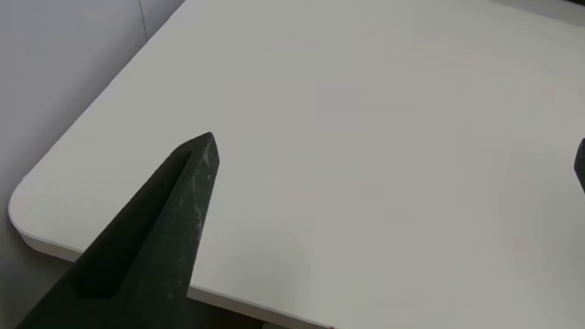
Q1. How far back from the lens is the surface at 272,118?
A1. 35.5 cm

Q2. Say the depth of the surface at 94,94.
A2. 37.7 cm

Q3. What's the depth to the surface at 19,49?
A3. 29.7 cm

